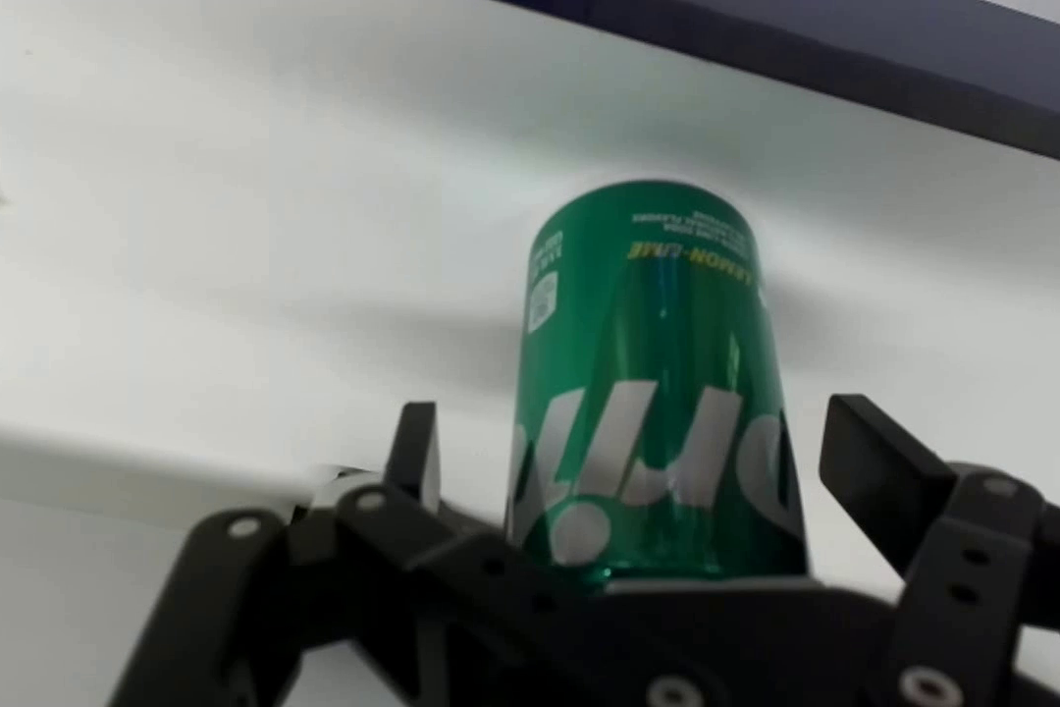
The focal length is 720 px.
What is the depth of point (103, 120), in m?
0.169
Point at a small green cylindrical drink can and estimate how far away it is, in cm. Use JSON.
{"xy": [652, 462], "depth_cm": 12.8}
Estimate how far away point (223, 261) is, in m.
0.207
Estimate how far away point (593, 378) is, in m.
0.140
